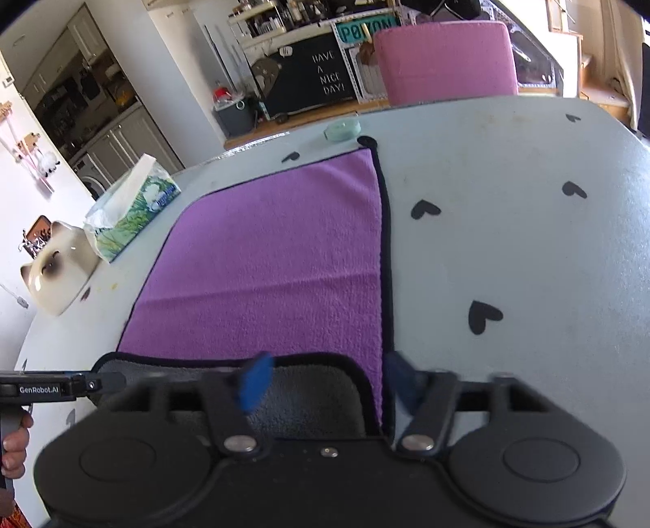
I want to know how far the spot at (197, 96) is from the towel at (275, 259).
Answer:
205.2 centimeters.
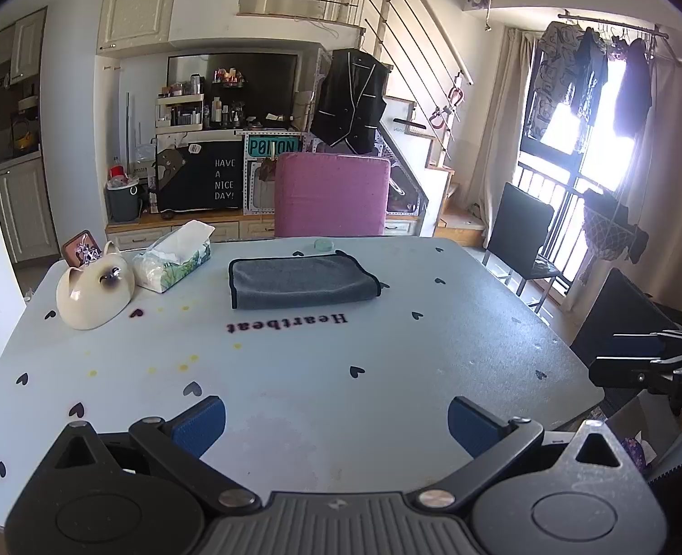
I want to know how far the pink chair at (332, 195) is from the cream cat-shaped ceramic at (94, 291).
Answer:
175.9 centimeters.
